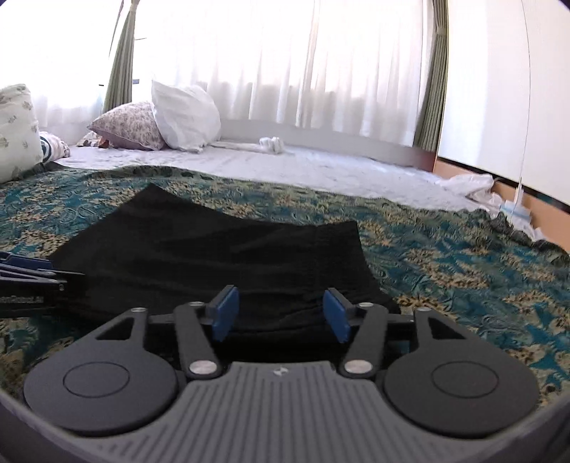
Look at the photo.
Prompt: What is the depth value of the surface at (255,256)? A rough figure will do.
Response: It's about 26 centimetres away.

Prompt: Any idea how far the surface at (252,261) is from the surface at (402,96)? A rough figure will do.
Response: About 173 centimetres, straight-line.

Prompt: Depth reading at the surface at (398,36)? A rough figure will do.
Response: I'd say 133 centimetres.

Prompt: Which is the more distant of the surface at (252,261) and the surface at (490,90)?
Response: Probably the surface at (490,90).

Prompt: Does the surface at (338,134) sit beyond the 270 centimetres mark from the camera? Reply YES or NO.
Response: NO.

